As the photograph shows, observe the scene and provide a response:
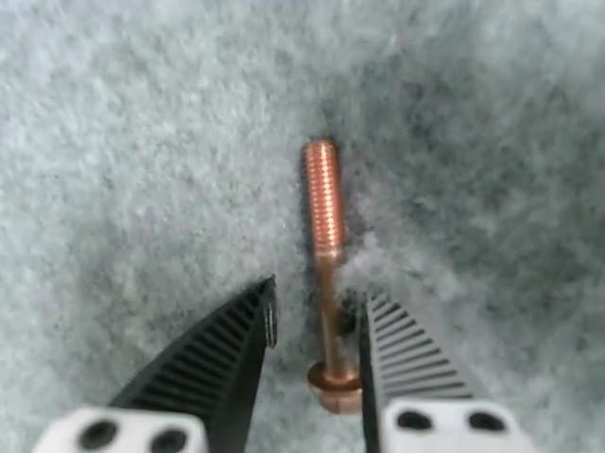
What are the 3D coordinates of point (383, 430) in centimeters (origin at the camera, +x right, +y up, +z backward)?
(1.4, -3.5, -7.3)

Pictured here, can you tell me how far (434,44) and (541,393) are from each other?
104 mm

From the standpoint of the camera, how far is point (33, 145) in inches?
5.38

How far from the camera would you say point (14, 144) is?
0.453ft

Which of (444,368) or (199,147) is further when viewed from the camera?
(199,147)

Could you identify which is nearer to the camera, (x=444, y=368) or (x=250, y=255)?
(x=444, y=368)

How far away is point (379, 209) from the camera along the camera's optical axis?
0.120 m

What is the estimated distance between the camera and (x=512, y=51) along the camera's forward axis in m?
0.103

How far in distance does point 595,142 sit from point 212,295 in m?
0.116

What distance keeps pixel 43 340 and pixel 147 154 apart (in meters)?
0.086

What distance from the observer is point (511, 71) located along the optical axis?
105 millimetres

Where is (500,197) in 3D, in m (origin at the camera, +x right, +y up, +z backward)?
(0.052, 0.008, -0.113)

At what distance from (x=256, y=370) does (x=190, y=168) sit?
6.2 cm

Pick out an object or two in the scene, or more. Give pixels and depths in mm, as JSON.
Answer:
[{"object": "copper bolt", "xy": [323, 204], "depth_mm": 118}]

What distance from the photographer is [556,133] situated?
107 mm

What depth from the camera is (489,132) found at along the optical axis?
10.9cm

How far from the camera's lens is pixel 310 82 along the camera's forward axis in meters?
0.114
